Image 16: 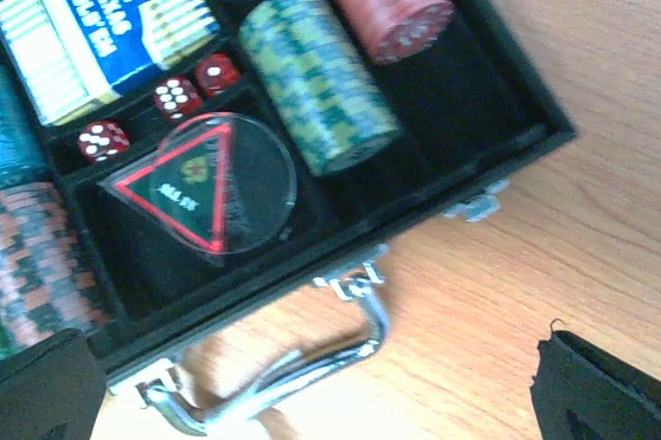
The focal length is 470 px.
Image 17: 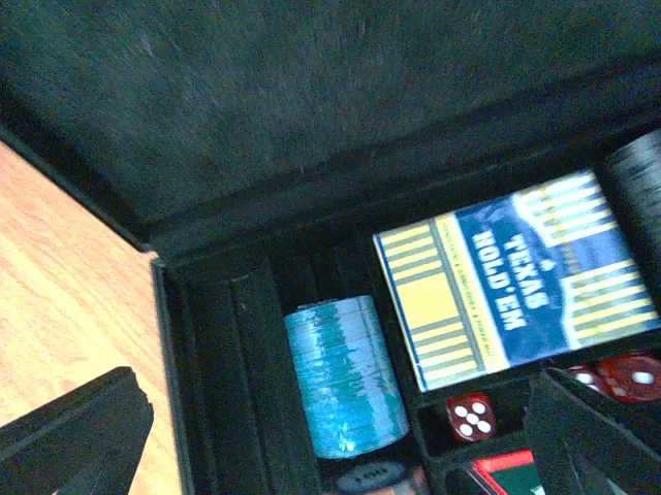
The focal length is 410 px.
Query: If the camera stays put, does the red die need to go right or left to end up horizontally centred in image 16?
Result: Right
